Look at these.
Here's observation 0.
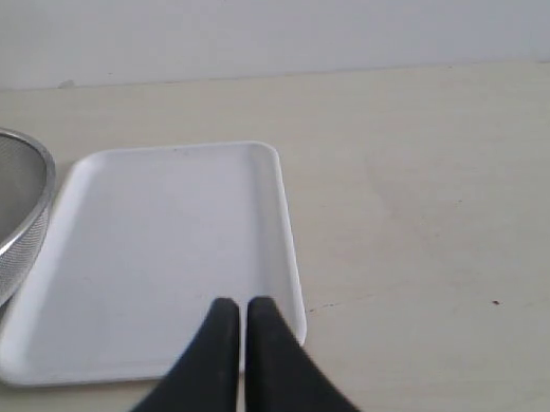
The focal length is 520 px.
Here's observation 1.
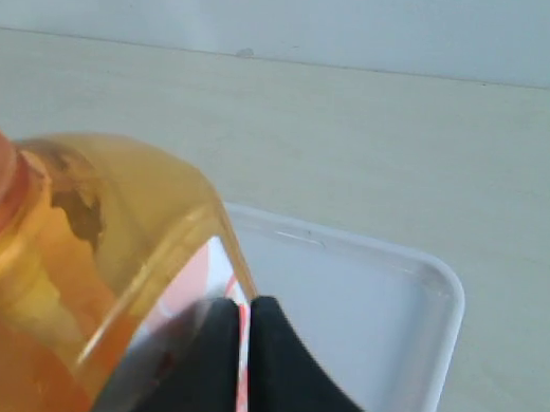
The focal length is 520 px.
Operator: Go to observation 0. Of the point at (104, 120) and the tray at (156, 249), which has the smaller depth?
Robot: The tray at (156, 249)
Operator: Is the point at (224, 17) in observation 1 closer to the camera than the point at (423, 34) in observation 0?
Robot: Yes
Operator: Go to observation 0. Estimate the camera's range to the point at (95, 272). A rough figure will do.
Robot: 382 mm
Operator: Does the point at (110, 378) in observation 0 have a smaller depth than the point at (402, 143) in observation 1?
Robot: Yes
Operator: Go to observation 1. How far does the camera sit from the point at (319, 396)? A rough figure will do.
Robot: 78 mm
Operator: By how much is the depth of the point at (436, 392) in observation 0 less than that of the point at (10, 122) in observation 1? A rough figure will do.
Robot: 223 mm
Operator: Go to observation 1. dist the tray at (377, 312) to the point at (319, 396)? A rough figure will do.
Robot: 238 mm
